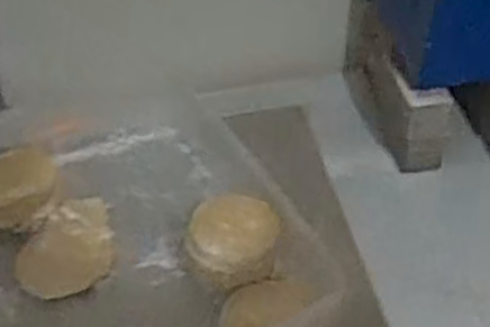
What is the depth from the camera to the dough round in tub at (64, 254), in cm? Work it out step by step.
Edges: (66, 200), (66, 297)
True span across the line of sight ≈ 9.4 cm
Span in pixels = 297 − 200 = 97 px
Focal length ≈ 790 px
Depth = focal length × true span ÷ span in pixels = 790 × 9.4 ÷ 97 = 76.6 cm
